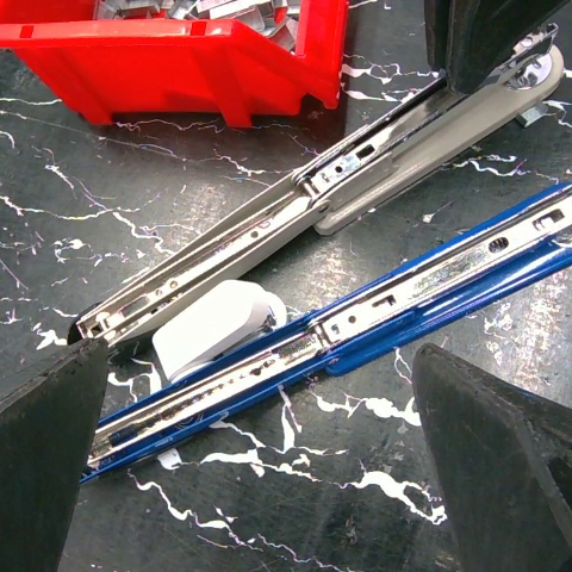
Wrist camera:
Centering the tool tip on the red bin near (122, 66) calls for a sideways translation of seven centimetres to the left.
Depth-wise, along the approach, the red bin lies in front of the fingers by seventeen centimetres.
